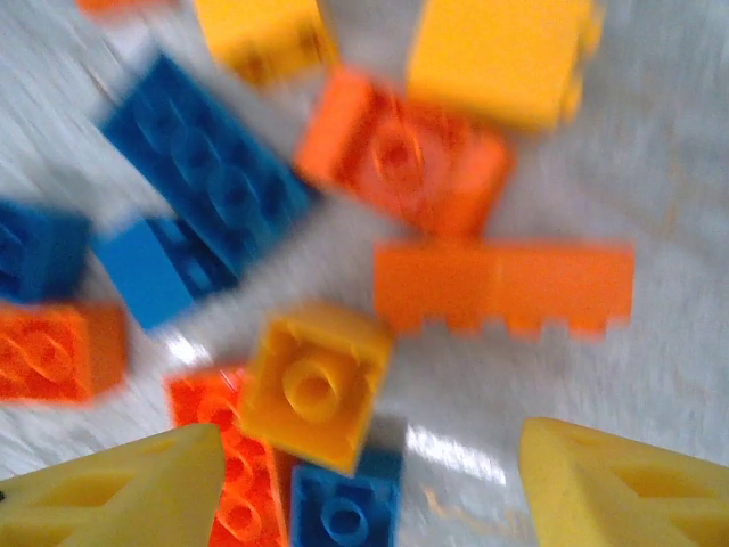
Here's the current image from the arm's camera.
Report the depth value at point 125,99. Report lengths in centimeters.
13.4 centimeters.
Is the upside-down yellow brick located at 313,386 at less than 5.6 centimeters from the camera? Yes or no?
No.
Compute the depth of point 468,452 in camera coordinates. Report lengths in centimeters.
14.8 centimeters.
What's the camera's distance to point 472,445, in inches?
5.8 inches.
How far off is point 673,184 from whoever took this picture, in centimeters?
13.2 centimeters.
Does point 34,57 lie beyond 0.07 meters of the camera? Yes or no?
Yes.
